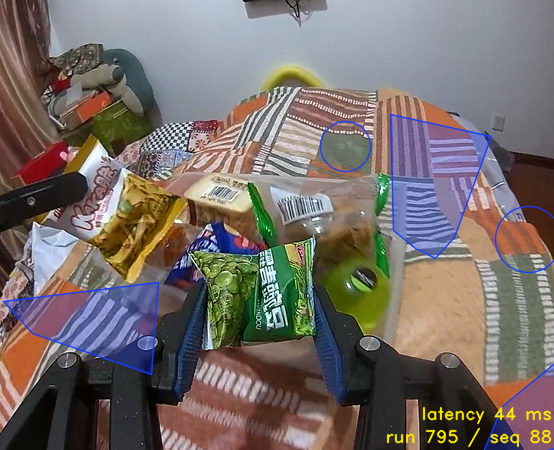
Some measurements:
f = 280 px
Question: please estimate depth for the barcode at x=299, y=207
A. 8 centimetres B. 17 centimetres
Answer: B

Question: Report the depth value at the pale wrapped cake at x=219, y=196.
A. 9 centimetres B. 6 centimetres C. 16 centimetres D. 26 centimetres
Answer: D

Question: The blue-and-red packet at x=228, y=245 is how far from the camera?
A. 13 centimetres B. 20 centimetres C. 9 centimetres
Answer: B

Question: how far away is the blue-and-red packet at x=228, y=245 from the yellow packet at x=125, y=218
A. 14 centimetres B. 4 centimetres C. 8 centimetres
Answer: C

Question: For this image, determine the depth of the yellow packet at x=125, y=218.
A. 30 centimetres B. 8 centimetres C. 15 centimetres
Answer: C

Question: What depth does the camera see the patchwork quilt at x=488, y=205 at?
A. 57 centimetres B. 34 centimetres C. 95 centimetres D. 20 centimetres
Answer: B

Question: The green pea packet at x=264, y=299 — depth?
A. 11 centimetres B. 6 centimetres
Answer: A

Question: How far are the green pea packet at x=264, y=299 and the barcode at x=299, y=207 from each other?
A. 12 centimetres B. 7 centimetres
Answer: B

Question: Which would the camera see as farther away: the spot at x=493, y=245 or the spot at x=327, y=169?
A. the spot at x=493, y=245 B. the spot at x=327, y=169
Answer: B

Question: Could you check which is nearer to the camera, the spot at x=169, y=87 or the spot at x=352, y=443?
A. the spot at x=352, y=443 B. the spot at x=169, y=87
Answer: A

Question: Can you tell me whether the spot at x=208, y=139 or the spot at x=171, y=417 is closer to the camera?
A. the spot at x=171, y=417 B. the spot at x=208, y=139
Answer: A

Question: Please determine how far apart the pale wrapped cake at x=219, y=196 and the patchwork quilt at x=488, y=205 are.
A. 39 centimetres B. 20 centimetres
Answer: A

